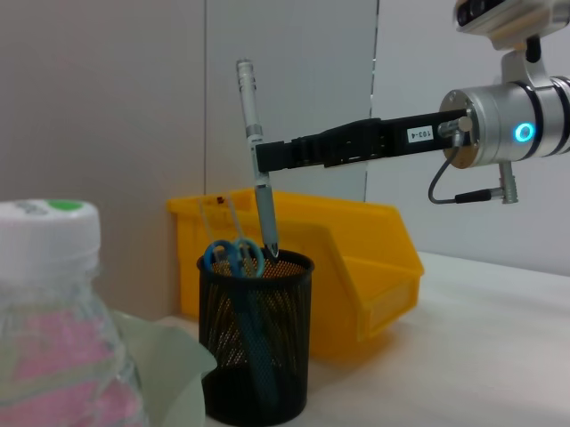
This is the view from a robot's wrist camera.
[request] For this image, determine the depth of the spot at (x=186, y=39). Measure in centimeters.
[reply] About 52.6 centimeters
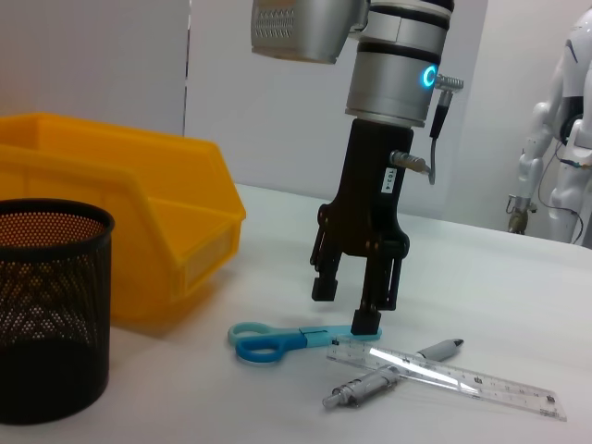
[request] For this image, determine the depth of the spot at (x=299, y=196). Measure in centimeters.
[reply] About 83.0 centimeters
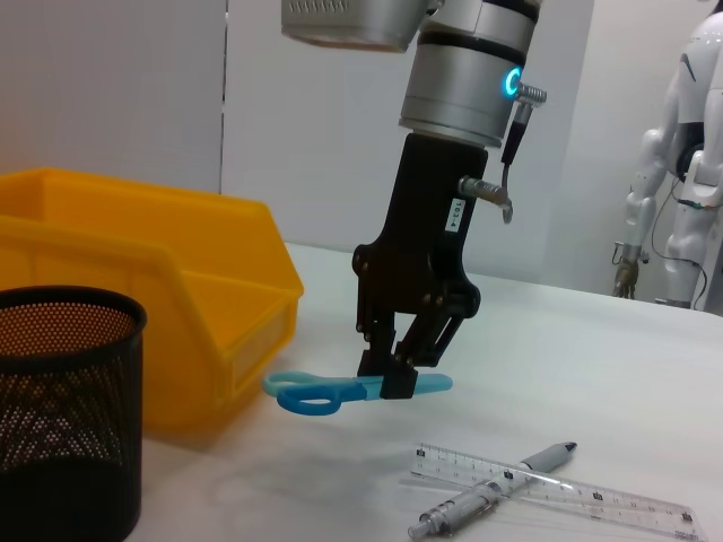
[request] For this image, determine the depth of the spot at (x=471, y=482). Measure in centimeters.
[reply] About 38.7 centimeters
